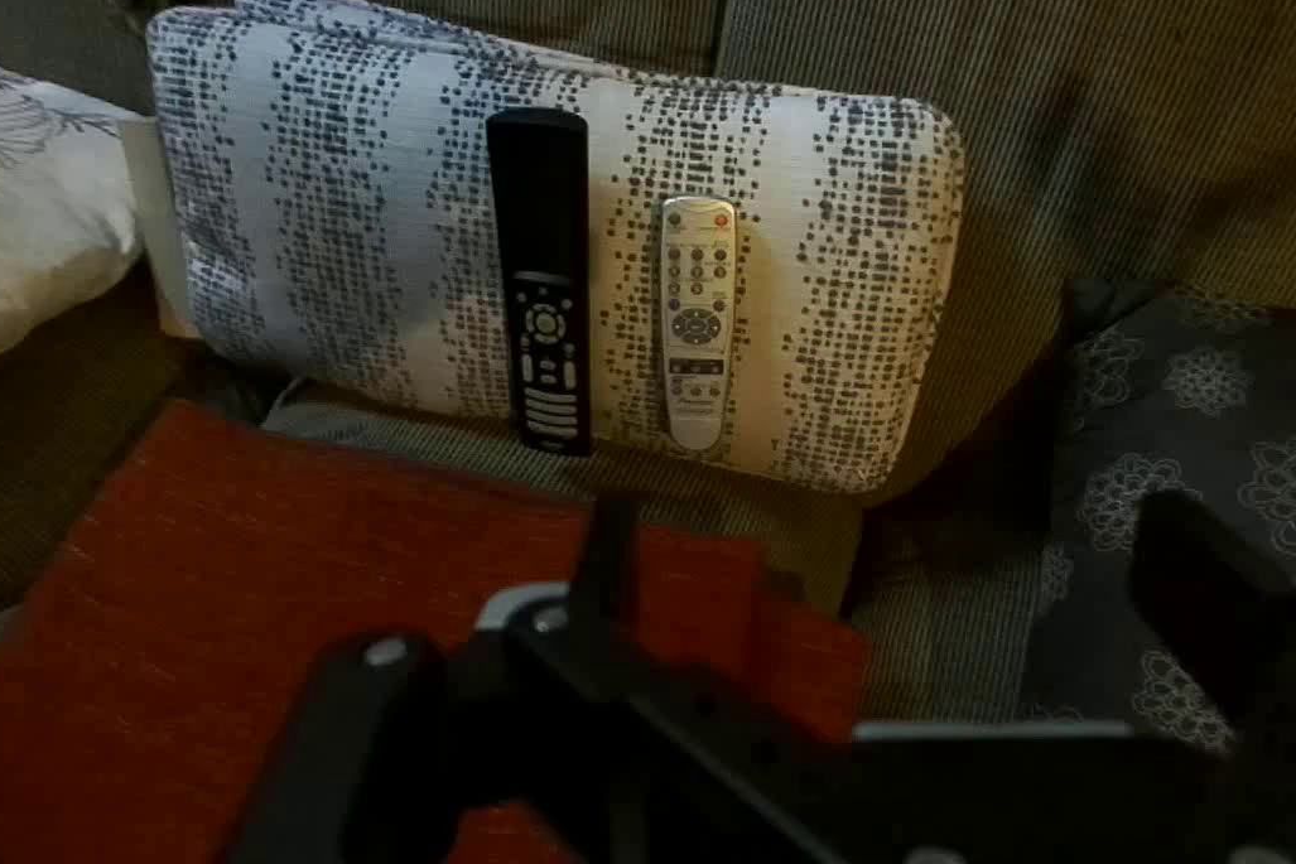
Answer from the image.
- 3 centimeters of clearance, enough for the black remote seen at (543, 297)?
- No.
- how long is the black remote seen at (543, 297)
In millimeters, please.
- 228 millimeters.
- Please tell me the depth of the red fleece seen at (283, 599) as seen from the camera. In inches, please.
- 21.9 inches.
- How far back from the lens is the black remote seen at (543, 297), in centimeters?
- 58.0 centimeters.
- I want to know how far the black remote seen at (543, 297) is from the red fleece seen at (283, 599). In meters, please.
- 0.240 meters.
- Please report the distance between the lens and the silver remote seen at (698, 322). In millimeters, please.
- 579 millimeters.
